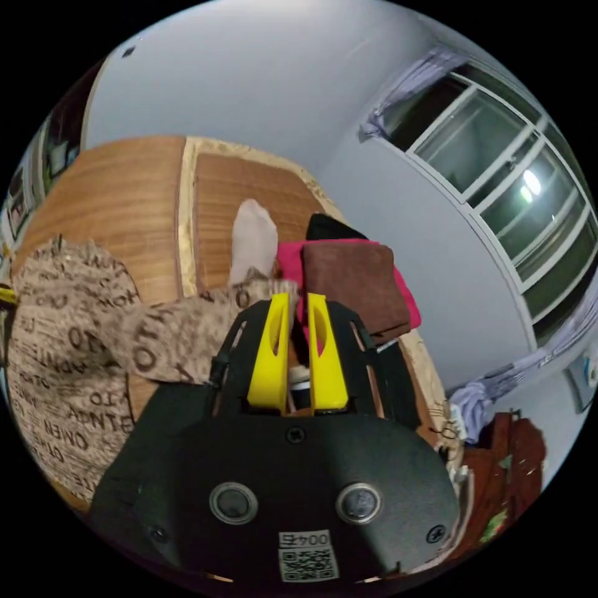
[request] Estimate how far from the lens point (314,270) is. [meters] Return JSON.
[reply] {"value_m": 0.334}
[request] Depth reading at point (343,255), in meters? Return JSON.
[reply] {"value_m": 0.349}
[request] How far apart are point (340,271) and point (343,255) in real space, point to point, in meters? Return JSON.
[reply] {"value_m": 0.040}
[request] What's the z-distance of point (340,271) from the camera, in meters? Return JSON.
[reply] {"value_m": 0.338}
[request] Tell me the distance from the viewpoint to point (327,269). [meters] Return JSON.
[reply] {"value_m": 0.338}
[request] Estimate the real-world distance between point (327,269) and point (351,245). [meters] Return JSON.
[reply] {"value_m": 0.086}
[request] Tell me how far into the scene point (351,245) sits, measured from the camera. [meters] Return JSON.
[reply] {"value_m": 0.360}
